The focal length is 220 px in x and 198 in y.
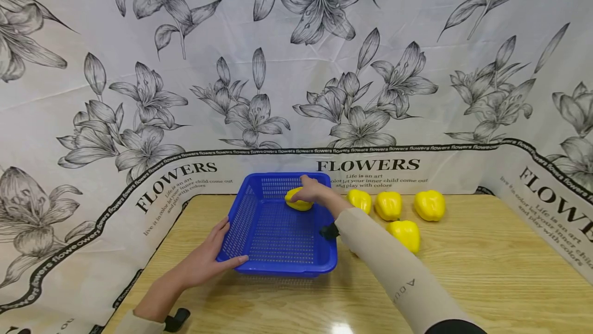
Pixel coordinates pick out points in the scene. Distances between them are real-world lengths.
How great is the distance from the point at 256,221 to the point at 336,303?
316 mm

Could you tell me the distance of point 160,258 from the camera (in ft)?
1.961

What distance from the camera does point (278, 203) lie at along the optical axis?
2.396 ft

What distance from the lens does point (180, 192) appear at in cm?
74.7

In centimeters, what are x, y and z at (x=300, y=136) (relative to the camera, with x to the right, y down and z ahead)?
(3.5, -9.7, 63.2)

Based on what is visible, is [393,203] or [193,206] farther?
[193,206]

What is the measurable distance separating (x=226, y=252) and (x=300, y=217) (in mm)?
242

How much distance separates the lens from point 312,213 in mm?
668

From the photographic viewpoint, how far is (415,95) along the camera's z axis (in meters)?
0.538

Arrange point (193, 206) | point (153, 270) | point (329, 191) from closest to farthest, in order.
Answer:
point (329, 191), point (153, 270), point (193, 206)

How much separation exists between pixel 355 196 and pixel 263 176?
0.294m

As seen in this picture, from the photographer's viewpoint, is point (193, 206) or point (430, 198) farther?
point (193, 206)

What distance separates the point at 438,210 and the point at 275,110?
0.530 m

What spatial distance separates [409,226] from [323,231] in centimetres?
22.8

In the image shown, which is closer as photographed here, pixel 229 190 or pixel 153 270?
pixel 153 270

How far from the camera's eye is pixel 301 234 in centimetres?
61.9

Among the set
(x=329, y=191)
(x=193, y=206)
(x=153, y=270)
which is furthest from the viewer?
(x=193, y=206)

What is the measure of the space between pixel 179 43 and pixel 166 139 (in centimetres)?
28.1

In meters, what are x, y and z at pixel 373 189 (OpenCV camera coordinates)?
(0.280, 0.083, 0.728)

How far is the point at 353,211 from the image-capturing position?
41.6 cm

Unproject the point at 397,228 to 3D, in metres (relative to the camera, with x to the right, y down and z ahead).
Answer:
(0.268, 0.167, 0.547)

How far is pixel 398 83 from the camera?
53.2 cm

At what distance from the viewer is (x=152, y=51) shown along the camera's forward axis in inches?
20.18
